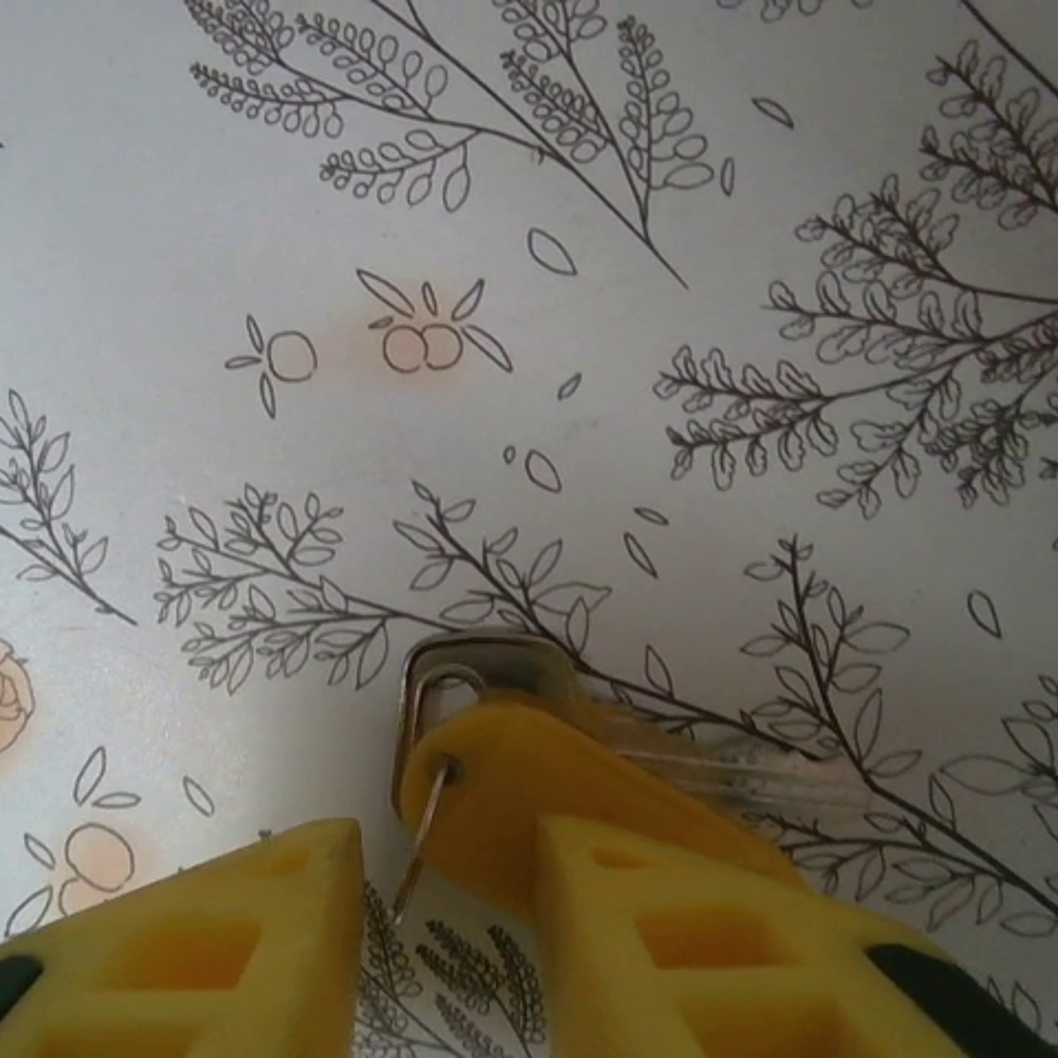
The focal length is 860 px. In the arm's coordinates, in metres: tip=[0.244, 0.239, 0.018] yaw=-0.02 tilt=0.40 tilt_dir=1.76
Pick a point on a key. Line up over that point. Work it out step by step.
Key: pixel (499, 761)
Spot straight below the gripper: (449, 855)
Offset right in the image ≈ 0.006 m
Offset up in the image ≈ 0.011 m
Image right, in the arm's axes = (cos(yaw), sin(yaw)) = (cos(-0.02), sin(-0.02)) = (1.000, -0.020)
Image up, in the arm's axes = (-sin(yaw), cos(yaw)) = (0.020, 1.000)
Move = offset right × image right + offset up × image up = 0.006 × (1.000, -0.020) + 0.011 × (0.020, 1.000) = (0.006, 0.011) m
Target = tip + move = (0.244, 0.239) + (0.006, 0.011) = (0.250, 0.250) m
Distance to move = √(0.006² + 0.011²) = 0.013 m
Lined up to begin with (within 0.02 m)? 0.013 < 0.02, so yes
